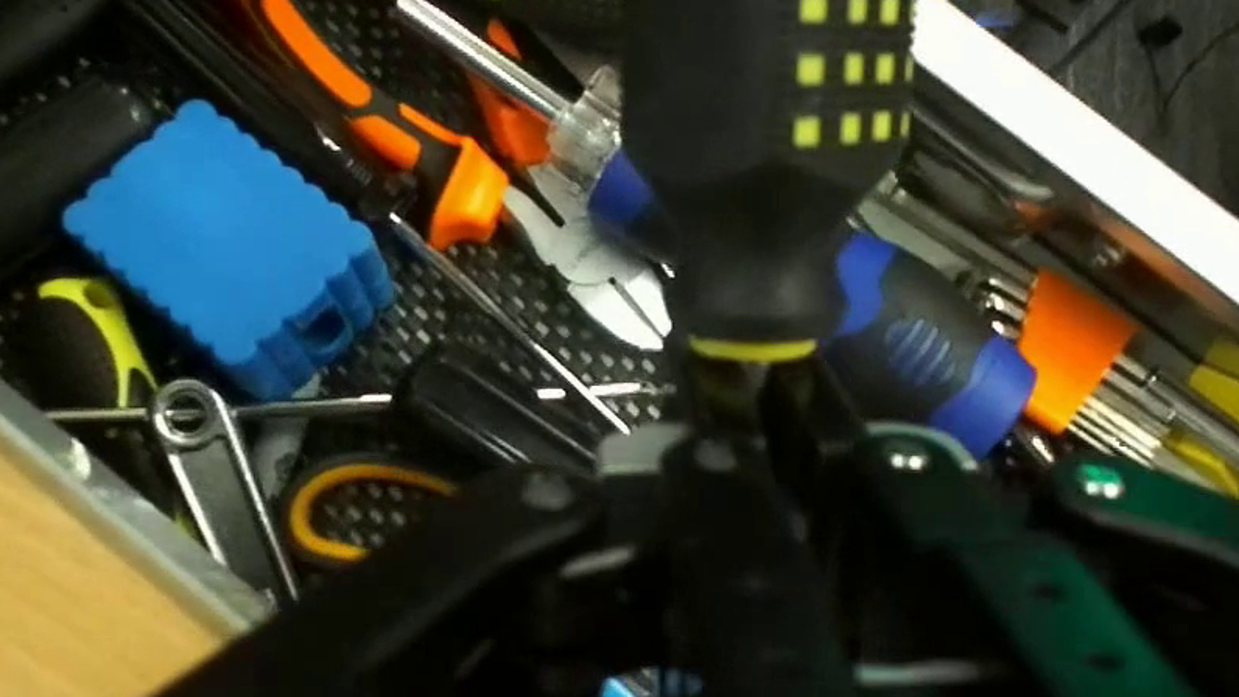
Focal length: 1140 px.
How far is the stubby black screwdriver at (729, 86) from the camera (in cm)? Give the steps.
Real span: about 3.8 cm
Opposite edges: (623, 86), (912, 86)
Span in pixels = 912 - 623 = 289 px
Distance = focal length * real span / span in pixels = 1140 * 3.8 / 289 = 15.0 cm
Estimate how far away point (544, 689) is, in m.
0.12
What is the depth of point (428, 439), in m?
0.34
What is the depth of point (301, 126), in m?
0.36
